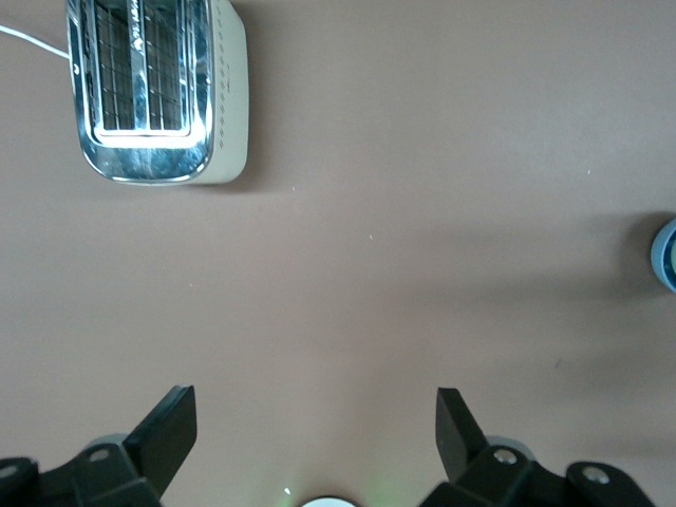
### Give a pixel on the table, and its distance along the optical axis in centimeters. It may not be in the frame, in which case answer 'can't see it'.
column 315, row 420, 69.7cm

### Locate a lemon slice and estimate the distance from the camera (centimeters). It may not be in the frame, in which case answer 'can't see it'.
can't see it

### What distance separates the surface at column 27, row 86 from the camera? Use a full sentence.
The camera's distance to the surface at column 27, row 86 comes out to 60.6cm.

